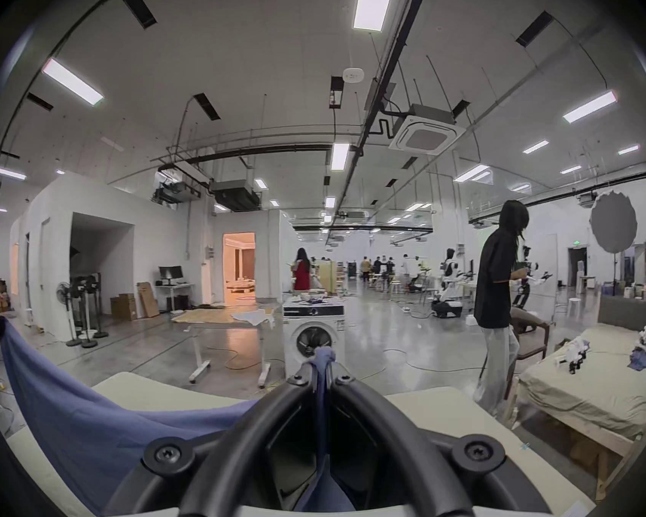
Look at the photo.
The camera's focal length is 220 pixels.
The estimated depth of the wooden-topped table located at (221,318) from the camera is 7 feet.
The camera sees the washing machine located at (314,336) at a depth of 7 feet.
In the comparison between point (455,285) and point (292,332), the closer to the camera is point (292,332).
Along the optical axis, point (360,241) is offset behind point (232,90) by 16 feet.
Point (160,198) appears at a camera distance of 17 feet.
